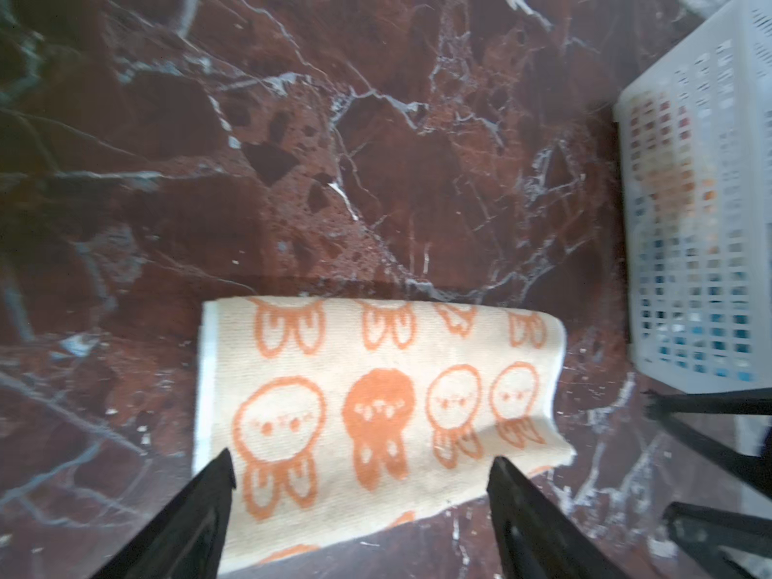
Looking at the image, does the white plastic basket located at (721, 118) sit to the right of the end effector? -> Yes
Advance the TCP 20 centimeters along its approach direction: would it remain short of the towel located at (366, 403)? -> No
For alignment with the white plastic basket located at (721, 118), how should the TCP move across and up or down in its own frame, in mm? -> 286 millimeters to the right, then 85 millimeters up
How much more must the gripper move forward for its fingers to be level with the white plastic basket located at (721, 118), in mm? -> About 219 millimeters
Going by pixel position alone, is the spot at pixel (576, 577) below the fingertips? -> Yes
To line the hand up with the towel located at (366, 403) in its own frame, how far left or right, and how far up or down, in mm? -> 6 millimeters to the right, then 62 millimeters down
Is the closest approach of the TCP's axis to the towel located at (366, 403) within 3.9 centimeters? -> No
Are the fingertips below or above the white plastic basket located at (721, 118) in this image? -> Below
